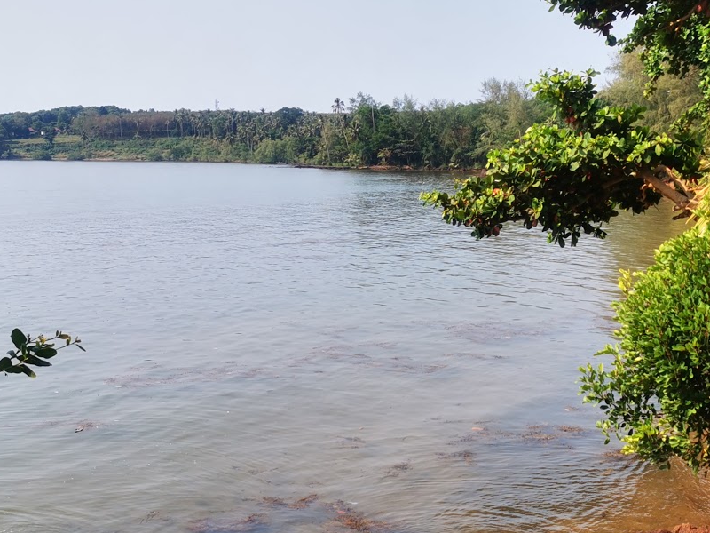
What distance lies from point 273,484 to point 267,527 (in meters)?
1.95

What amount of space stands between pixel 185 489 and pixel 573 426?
6880mm

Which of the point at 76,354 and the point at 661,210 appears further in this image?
the point at 661,210

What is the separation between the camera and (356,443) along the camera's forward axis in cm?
1751

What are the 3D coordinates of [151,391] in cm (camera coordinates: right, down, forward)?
(-443, 274, 2214)

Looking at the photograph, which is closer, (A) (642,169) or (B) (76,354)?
(A) (642,169)

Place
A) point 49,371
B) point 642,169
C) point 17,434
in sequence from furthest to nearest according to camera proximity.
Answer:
point 49,371, point 17,434, point 642,169

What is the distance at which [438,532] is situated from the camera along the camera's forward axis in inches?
513

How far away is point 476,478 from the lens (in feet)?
49.7

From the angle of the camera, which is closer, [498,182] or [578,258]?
[498,182]

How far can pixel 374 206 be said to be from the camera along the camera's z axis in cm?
7246

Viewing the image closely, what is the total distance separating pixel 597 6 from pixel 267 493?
8.70 meters

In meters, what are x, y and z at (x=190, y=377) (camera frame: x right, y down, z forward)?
(-3.81, 2.59, 23.50)

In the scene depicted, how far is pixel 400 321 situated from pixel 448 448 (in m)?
12.9

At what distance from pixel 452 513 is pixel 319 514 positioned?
1903 millimetres

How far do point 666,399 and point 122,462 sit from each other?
10765 mm

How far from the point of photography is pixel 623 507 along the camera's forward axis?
13.3 metres

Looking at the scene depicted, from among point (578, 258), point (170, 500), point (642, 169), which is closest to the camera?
point (642, 169)

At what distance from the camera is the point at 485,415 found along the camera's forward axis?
18.8 metres

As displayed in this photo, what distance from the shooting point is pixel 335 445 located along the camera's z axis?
17.5 metres

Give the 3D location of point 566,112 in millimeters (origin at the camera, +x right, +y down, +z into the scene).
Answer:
(2807, -2034, 13032)

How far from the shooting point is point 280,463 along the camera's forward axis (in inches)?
660

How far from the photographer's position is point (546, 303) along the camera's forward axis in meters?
31.5
